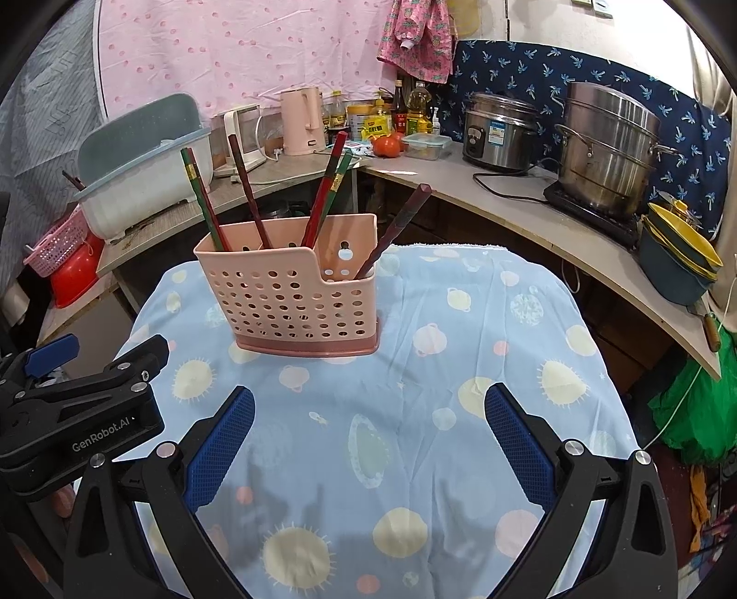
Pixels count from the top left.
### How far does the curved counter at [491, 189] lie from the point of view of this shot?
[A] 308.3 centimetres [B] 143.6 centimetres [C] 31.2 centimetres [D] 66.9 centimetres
[D]

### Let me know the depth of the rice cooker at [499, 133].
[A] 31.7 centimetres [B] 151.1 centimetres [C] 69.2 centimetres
[C]

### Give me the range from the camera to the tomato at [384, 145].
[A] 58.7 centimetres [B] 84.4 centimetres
[B]

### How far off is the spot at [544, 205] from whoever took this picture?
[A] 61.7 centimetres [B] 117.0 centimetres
[A]

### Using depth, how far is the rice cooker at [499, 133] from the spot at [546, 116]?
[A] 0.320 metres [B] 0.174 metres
[A]

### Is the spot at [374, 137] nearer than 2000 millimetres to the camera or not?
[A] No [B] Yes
[B]

